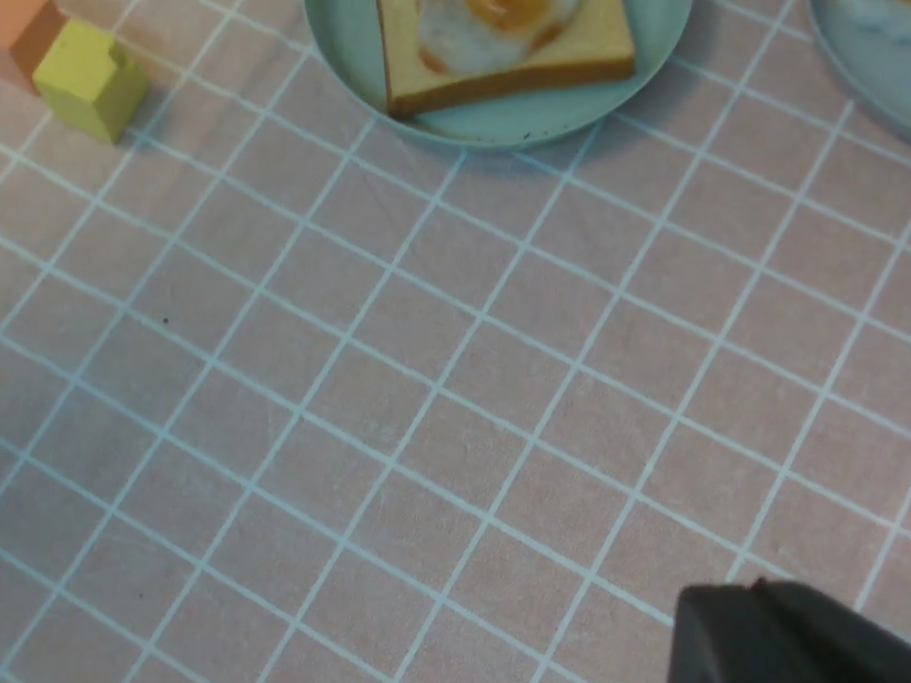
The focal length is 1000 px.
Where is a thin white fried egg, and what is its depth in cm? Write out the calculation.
Position in the image: (478, 34)
Endpoints: (418, 38), (554, 38)
Size in the image = 554 - 418 = 136 px
Actual size ≈ 6.3 cm
Depth = focal length × actual size / size in the image = 1000 × 6.3 / 136 = 46.3 cm
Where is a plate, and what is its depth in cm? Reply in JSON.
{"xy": [523, 120], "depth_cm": 48.9}
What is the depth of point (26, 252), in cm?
49.1
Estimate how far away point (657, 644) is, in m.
0.412
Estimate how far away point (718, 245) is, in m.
0.463
